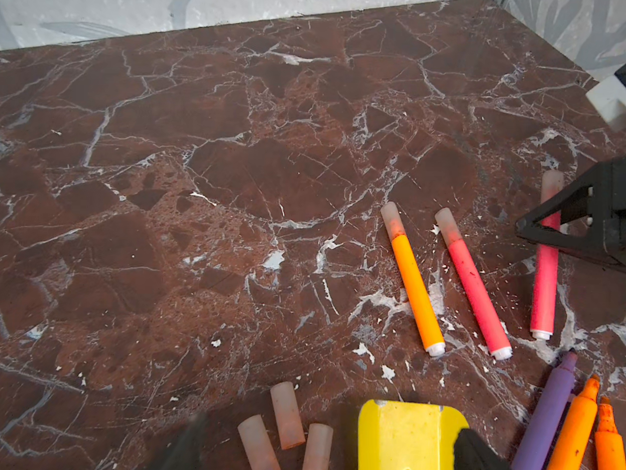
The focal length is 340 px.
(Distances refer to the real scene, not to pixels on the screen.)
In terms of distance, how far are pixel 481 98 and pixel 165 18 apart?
0.448 metres

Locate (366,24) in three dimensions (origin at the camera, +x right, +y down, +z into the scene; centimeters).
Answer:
(8.4, -30.1, 53.8)

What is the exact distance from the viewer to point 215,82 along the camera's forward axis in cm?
42.3

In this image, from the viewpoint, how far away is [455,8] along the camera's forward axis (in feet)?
1.977

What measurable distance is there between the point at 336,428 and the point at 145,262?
19.1cm

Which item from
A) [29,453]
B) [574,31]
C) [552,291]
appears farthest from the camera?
[574,31]

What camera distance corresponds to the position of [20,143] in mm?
344

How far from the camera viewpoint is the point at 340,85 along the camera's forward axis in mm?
442

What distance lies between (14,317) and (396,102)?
1.390ft

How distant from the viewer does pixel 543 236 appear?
0.865 feet

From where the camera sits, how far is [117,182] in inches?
12.79

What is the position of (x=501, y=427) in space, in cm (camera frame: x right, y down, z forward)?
(13.4, 12.7, 22.7)

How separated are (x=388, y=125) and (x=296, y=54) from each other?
16.8 cm

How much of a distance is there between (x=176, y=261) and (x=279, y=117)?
0.651 ft

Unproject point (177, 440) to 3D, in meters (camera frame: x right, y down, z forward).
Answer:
(-0.034, 0.048, 0.084)

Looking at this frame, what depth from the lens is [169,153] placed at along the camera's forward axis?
0.351 m

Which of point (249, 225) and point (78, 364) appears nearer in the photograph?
point (78, 364)

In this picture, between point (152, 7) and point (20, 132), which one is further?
point (152, 7)

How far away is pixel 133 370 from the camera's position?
0.233 meters

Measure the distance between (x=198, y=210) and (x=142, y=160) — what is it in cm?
8.2

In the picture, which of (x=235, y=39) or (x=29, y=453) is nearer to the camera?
(x=29, y=453)

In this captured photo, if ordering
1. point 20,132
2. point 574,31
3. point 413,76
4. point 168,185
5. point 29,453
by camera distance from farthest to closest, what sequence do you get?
1. point 574,31
2. point 413,76
3. point 20,132
4. point 168,185
5. point 29,453

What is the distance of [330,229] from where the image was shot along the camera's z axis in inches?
12.27
